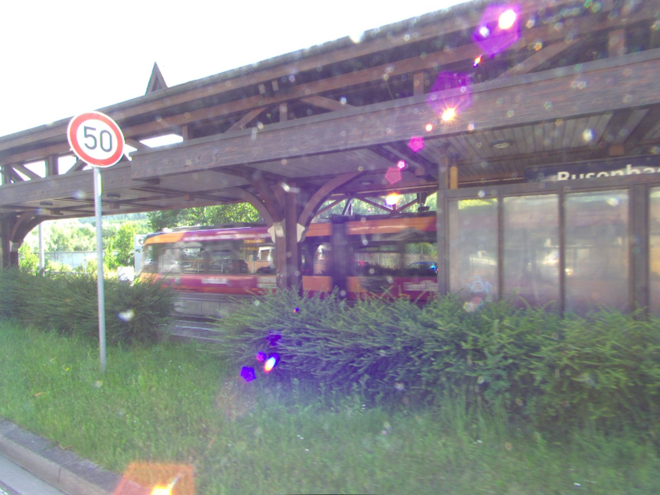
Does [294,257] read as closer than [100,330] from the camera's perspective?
No

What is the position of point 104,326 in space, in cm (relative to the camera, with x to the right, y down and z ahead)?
(-345, 117, 617)

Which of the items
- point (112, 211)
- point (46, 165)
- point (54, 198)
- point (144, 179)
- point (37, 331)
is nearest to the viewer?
point (144, 179)

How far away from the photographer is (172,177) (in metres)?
6.60

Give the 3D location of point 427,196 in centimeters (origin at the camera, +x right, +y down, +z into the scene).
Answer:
(445, -223, 1849)

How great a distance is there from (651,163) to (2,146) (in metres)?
14.1

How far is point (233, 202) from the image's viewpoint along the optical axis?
9733 millimetres

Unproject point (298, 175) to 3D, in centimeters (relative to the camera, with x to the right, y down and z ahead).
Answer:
(-54, -117, 689)

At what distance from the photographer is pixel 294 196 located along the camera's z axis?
733 centimetres

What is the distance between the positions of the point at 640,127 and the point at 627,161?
2.22ft

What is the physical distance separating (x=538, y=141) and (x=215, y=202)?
7.38 m

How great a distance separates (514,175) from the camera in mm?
6888

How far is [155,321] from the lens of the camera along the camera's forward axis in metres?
6.14

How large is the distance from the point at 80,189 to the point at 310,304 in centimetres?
568

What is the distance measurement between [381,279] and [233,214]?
22.6 m

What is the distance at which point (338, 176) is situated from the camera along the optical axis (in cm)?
720

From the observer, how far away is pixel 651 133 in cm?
469

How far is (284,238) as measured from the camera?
7.28 m

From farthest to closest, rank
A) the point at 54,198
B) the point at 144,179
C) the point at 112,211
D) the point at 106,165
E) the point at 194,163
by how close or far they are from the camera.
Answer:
the point at 112,211 > the point at 54,198 > the point at 144,179 > the point at 194,163 > the point at 106,165

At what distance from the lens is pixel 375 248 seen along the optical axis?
17329 mm

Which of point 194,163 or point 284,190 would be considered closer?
point 194,163

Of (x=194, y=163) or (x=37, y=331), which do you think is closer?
(x=194, y=163)

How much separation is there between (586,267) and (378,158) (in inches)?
110
